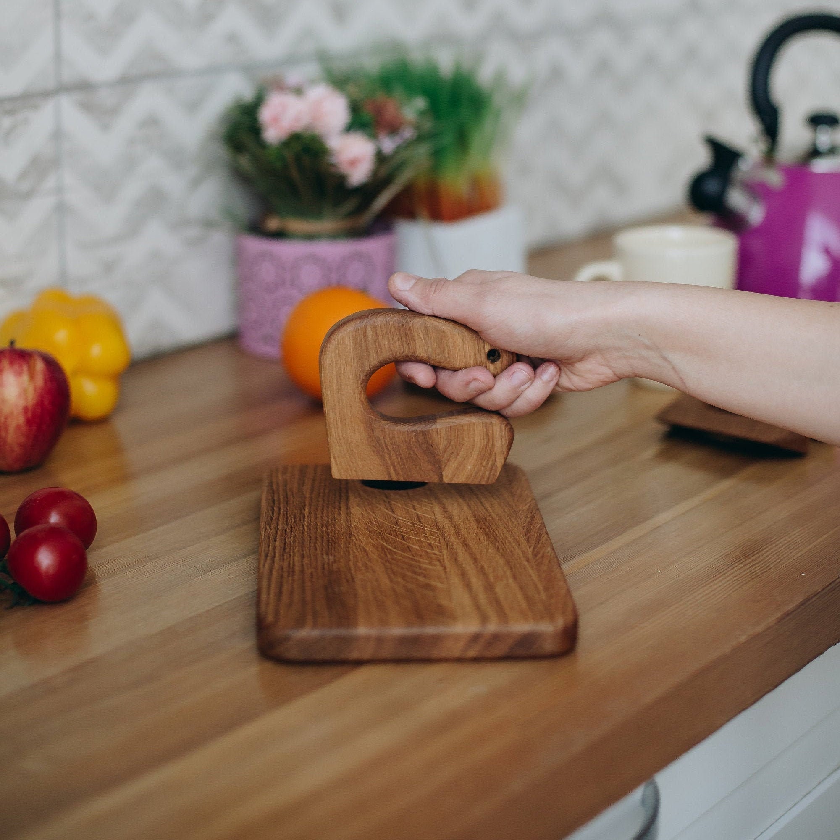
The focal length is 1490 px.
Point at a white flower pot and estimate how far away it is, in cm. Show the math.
Pixel: (462, 244)
Endpoints: (396, 251), (524, 237)
Size in pixels = √((524 − 396)² + (251 − 237)²) = 129 px
Physical size ≈ 10.1 cm
Distance from the camera = focal length × physical size ÷ size in pixels = 1490 × 10.1 ÷ 129 = 116.7 cm
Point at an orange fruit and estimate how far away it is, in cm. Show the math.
Pixel: (316, 331)
Endpoints: (300, 389), (344, 286)
Size in pixels = √((344 − 300)² + (389 − 286)²) = 112 px
Physical size ≈ 7.7 cm
Distance from the camera = focal length × physical size ÷ size in pixels = 1490 × 7.7 ÷ 112 = 102.4 cm
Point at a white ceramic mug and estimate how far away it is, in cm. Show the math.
Pixel: (668, 259)
Endpoints: (578, 271), (736, 251)
Size in pixels = √((736 − 578)² + (271 − 251)²) = 159 px
Physical size ≈ 11.5 cm
Distance from the camera = focal length × physical size ÷ size in pixels = 1490 × 11.5 ÷ 159 = 107.8 cm
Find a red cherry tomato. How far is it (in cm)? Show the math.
Pixel: (48, 562)
Endpoints: (11, 544), (83, 579)
Size in pixels = √((83 − 11)² + (579 − 544)²) = 80 px
Physical size ≈ 4.2 cm
Distance from the camera = focal length × physical size ÷ size in pixels = 1490 × 4.2 ÷ 80 = 78.2 cm
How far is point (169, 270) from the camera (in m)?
1.139
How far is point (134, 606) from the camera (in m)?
0.806
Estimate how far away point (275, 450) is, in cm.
98.7
